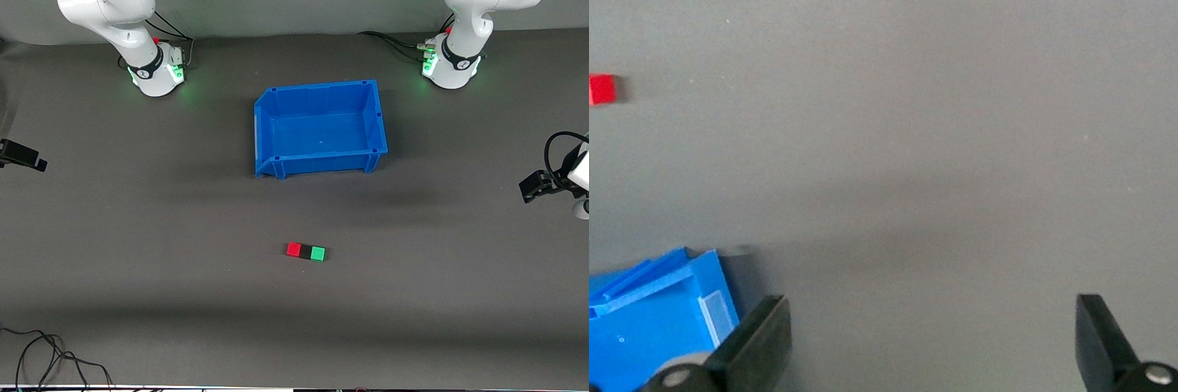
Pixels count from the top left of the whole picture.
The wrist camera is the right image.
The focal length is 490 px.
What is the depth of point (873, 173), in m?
0.62
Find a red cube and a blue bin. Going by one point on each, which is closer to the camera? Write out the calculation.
Red cube: at (589, 88), depth ≈ 59.7 cm
Blue bin: at (624, 320), depth ≈ 70.4 cm
Comparison: 59.7 < 70.4
Answer: red cube
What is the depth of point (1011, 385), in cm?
68.2
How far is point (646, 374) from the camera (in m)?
0.72
